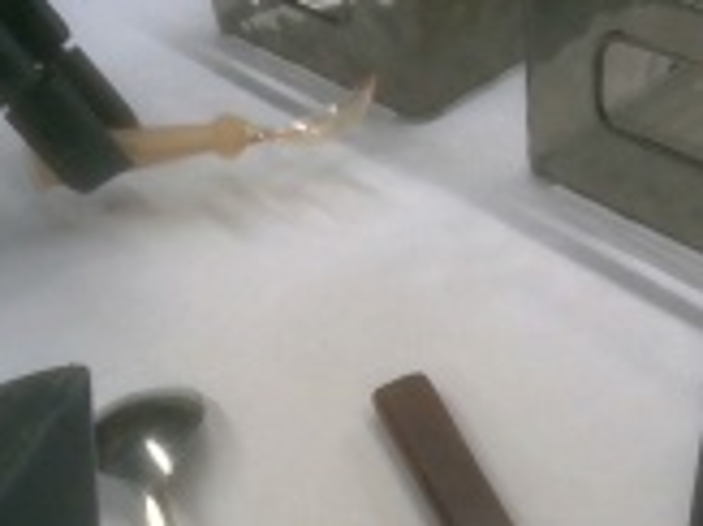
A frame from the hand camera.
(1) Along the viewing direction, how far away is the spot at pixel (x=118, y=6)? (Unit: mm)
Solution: 501 millimeters from the camera.
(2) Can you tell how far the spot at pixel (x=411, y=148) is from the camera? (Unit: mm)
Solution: Around 356 millimeters.
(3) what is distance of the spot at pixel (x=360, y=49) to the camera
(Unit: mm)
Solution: I'd estimate 370 millimeters.
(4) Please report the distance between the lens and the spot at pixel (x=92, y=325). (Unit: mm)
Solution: The depth is 302 millimeters.
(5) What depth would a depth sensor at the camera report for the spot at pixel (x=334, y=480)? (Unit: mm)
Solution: It's 238 millimeters away.
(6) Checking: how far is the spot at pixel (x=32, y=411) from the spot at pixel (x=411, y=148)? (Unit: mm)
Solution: ~280 millimeters
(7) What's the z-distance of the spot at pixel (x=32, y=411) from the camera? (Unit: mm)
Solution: It's 86 millimeters away.
